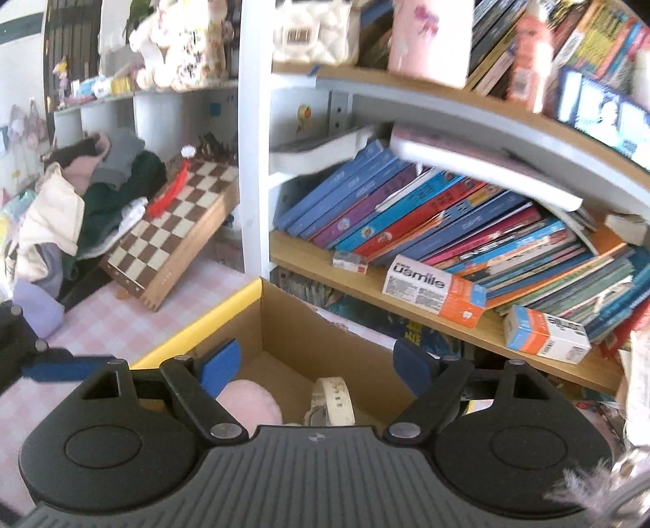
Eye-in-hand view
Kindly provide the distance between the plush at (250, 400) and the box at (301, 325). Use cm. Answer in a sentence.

The distance of the plush at (250, 400) from the box at (301, 325) is about 9.1 centimeters.

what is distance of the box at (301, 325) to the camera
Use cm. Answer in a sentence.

The box at (301, 325) has a depth from the camera of 29.9 centimeters.

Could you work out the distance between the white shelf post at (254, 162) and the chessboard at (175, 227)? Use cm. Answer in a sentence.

The direct distance between the white shelf post at (254, 162) and the chessboard at (175, 227) works out to 16.5 centimeters.

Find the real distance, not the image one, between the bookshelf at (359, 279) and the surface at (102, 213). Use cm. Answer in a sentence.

Measured in 3D, the distance from the bookshelf at (359, 279) to the surface at (102, 213) is 46.5 centimeters.

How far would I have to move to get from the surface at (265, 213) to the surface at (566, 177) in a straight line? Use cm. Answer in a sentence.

Between the surface at (265, 213) and the surface at (566, 177), the distance is 50.8 centimeters.

